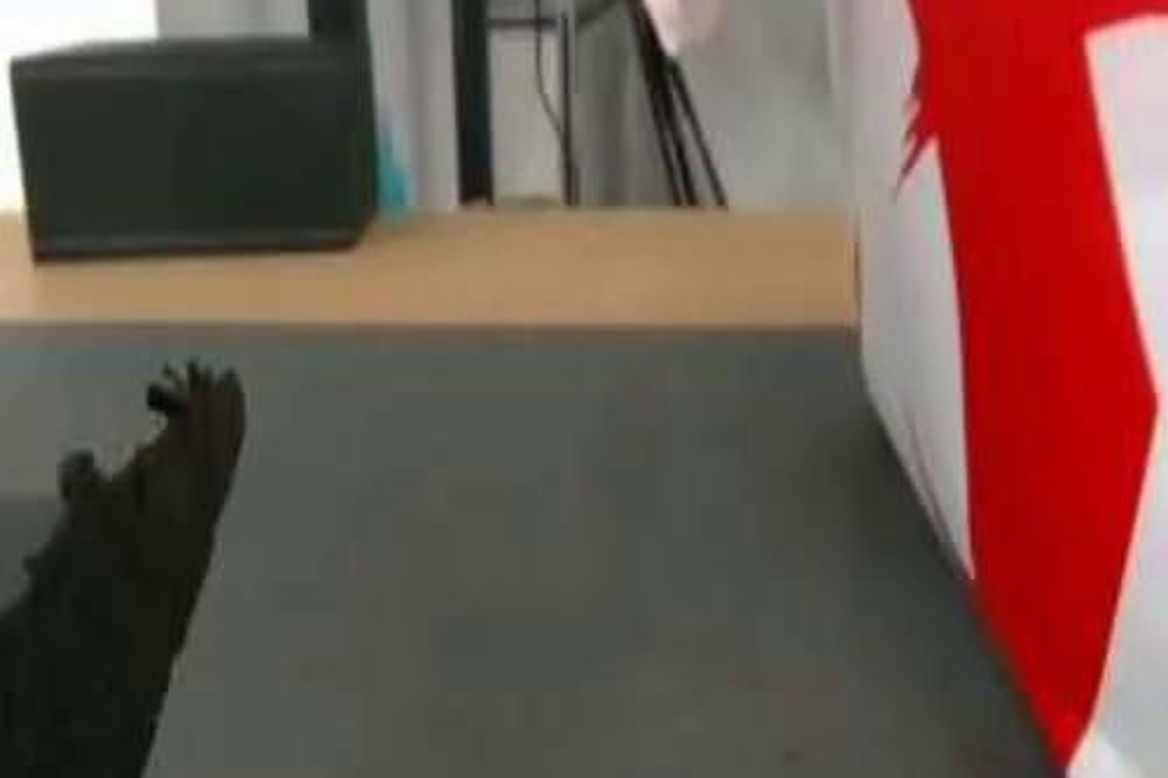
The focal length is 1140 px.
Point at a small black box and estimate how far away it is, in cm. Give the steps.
Position in the image: (199, 146)
Opposite edges: (19, 153), (374, 138)
Size in pixels = √((374 - 19)² + (153 - 138)²) = 355 px
True size ≈ 21.6 cm
Depth = focal length · true size / size in pixels = 1140 · 21.6 / 355 = 69.4 cm
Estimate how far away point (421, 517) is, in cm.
40.5
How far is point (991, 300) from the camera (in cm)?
24.9
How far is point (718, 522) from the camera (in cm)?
40.7
